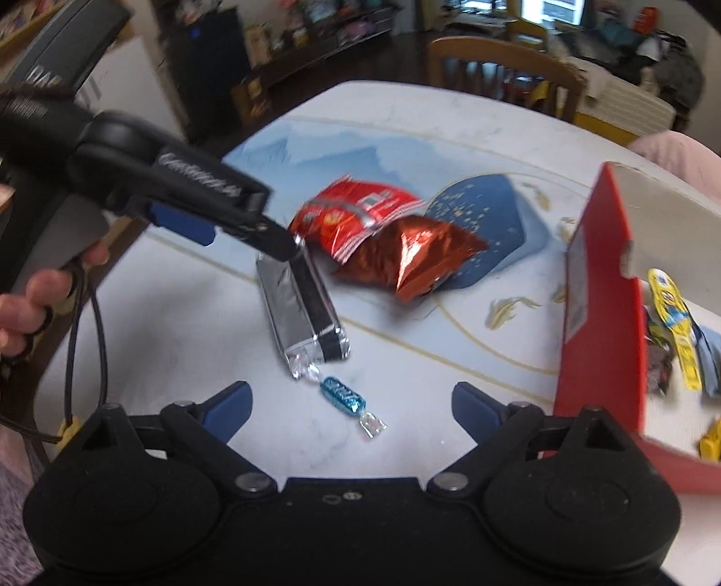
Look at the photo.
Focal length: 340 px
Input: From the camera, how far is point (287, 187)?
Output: ~36.6 cm
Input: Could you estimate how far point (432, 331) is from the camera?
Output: ~24.9 cm
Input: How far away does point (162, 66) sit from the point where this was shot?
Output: ~149.6 cm
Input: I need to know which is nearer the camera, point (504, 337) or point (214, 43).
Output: point (504, 337)
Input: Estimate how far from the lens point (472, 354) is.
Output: ~23.5 cm
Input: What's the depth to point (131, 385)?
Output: ~25.0 cm
